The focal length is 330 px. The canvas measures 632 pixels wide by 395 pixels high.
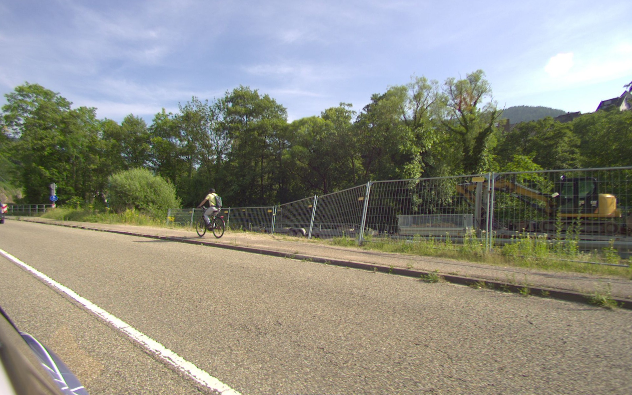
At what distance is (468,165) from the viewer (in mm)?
25428

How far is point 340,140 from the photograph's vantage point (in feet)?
94.2

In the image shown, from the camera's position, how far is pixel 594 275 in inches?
222

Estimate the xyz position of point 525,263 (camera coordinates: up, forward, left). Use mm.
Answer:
(-1297, 6512, -4250)

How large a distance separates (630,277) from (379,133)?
17.3 meters

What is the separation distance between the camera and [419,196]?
2365 centimetres

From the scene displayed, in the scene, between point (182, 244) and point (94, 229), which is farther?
point (94, 229)

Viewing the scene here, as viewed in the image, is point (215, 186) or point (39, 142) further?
point (39, 142)

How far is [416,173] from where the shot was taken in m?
22.0

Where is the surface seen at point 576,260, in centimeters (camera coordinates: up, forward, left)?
(-123, 650, -525)

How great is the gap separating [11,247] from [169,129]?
100 ft

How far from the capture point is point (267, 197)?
33.0 m

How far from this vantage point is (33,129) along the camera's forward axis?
39560 millimetres

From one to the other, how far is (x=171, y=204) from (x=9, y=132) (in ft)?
113

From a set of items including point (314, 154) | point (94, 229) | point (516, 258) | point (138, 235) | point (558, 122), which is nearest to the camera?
point (516, 258)

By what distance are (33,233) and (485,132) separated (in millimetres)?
27734

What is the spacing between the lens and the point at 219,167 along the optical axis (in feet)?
105

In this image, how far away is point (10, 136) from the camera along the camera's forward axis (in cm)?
4511

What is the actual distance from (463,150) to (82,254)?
25.5 meters

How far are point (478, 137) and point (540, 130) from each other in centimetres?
4338

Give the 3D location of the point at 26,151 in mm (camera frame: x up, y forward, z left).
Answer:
(5149, 39099, 33866)

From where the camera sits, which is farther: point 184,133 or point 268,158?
point 184,133

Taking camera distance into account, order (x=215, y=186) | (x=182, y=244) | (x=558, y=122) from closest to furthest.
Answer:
1. (x=182, y=244)
2. (x=215, y=186)
3. (x=558, y=122)
